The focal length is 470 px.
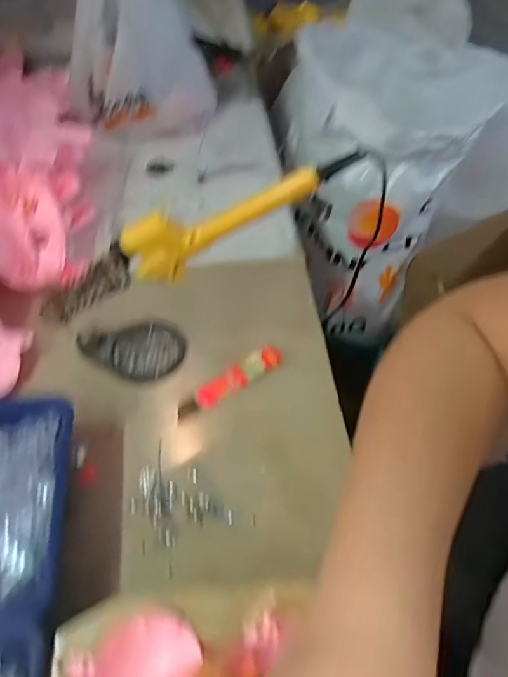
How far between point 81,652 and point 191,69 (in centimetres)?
69.0

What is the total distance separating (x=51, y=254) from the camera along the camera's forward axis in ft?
1.57

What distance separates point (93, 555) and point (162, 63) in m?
0.61

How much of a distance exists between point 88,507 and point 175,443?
7.7 cm

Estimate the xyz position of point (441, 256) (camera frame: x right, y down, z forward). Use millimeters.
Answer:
(353, -155, 887)

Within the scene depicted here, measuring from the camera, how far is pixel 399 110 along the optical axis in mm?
931

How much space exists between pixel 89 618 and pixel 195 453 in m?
0.13

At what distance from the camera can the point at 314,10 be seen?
1829 mm

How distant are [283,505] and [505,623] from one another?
0.533 ft

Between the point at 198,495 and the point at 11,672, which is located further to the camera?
the point at 198,495

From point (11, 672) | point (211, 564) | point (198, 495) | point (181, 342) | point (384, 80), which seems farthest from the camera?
point (384, 80)

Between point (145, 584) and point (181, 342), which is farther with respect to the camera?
point (181, 342)

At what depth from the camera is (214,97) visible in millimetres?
714

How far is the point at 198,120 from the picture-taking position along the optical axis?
693mm

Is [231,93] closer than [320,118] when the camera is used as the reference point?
No

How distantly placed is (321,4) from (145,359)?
2.09 m

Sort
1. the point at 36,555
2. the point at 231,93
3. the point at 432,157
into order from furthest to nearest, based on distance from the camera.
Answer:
the point at 231,93 → the point at 432,157 → the point at 36,555

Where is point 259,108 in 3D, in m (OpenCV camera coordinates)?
(0.009, -0.366, 0.748)

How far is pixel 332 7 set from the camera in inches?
76.44

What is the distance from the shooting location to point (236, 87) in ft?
2.59

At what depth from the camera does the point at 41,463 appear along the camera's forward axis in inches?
12.49

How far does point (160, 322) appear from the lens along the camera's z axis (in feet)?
1.47

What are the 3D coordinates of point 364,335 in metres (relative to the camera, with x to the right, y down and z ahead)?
(0.215, -0.007, 0.916)
